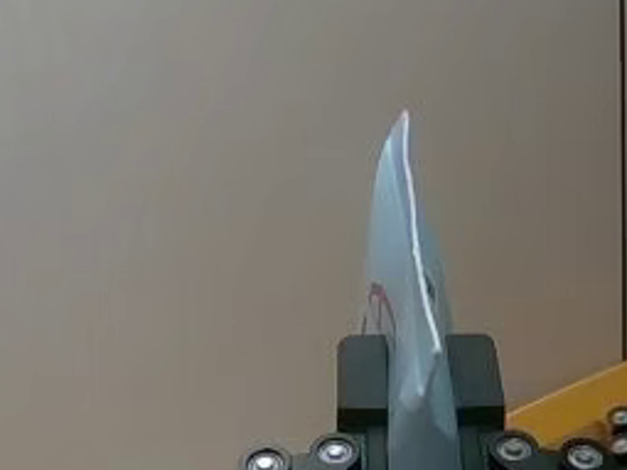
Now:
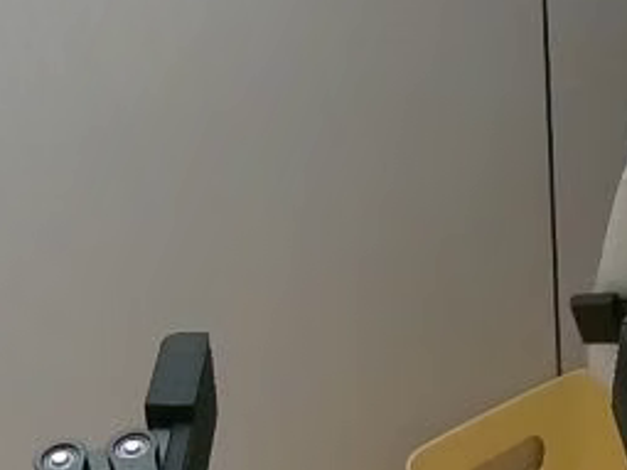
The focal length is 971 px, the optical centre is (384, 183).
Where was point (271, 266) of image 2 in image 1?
[343, 238]
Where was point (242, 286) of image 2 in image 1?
[313, 256]
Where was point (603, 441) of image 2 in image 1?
out of view
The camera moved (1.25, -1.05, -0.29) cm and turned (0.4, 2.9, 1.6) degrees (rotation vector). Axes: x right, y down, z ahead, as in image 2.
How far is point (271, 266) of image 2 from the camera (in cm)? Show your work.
Same point in image 1: (343, 238)
Lens distortion: small
Without the rotation = (343, 238) rotated by (-0.4, -2.9, -1.6) degrees = (295, 247)
Disparity in x = 295 - 271 = 24 px
Pixels from centre = 295 - 384 = -89 px
Depth = (focal length * move right - pixels from centre * move ahead) / disparity = (971 * 1.25 - (-89) * (-0.29)) / 24 = (1213.75 - 25.81) / 24 = 1187.94 / 24 = 49.5 cm
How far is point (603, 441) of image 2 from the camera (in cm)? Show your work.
Same point in image 1: out of view, so can't triangulate
Depth by eye ~ 66.2 cm
